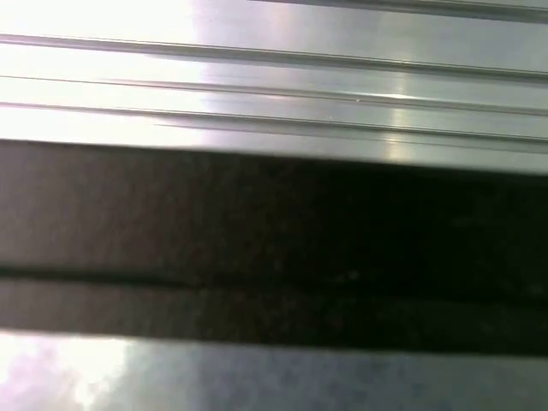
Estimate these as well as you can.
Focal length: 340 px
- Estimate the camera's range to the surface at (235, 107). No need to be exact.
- 20 cm
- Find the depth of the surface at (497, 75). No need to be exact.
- 20 cm
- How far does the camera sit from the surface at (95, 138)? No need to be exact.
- 19 cm
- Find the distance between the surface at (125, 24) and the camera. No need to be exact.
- 19 cm
